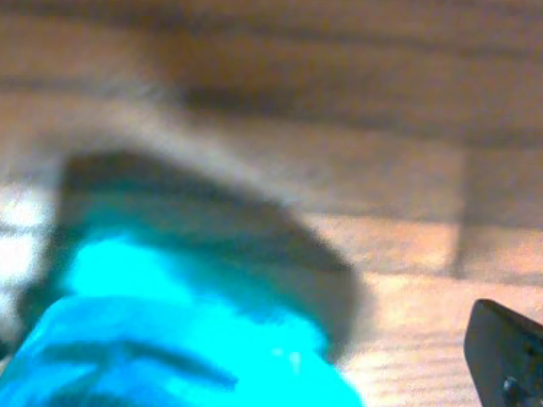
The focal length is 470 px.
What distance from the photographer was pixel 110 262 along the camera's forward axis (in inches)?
3.51

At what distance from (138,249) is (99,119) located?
0.089ft

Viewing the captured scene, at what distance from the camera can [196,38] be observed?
7.3cm

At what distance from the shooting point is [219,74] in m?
0.076

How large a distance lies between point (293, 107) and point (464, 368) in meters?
0.089

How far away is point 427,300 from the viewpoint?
11.5cm

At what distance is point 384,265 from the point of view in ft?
0.348

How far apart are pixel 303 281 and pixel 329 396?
0.075ft

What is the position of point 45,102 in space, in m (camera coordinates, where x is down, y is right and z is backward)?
(-0.016, -0.036, -0.071)

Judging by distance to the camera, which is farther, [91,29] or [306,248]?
[306,248]

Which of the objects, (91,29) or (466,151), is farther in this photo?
(466,151)

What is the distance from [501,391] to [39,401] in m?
0.080

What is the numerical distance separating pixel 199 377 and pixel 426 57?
0.223 feet

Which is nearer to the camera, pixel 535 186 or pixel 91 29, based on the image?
pixel 91 29

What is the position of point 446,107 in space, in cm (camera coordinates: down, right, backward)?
(-1.8, 3.2, -9.0)

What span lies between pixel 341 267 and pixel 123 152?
52 millimetres

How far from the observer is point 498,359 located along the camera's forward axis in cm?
9.0

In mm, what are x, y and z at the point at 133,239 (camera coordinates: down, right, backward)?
(7, -26, -88)

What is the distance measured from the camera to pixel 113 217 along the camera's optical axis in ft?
0.277

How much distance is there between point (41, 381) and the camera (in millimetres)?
74

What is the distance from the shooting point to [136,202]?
8.4 cm
